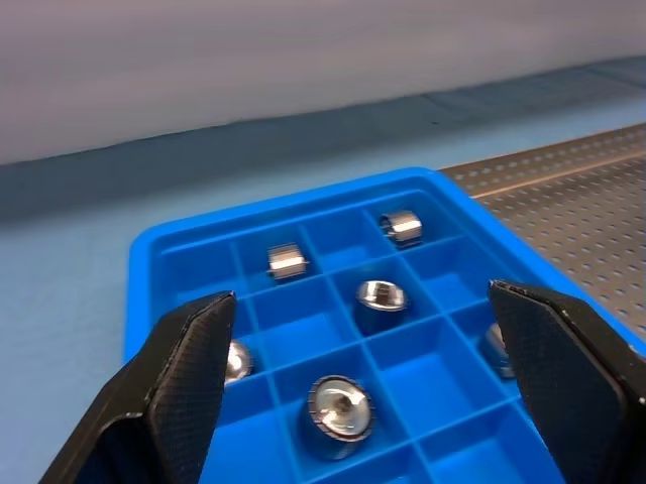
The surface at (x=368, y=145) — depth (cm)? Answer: 49.0 cm.
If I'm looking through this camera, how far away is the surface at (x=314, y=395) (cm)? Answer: 21.1 cm.
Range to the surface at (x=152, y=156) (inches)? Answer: 18.5 in.
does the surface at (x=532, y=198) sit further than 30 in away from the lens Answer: No.
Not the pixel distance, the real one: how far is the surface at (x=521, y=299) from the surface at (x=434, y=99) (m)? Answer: 0.571 m.
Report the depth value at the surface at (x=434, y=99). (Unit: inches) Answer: 23.5 in.
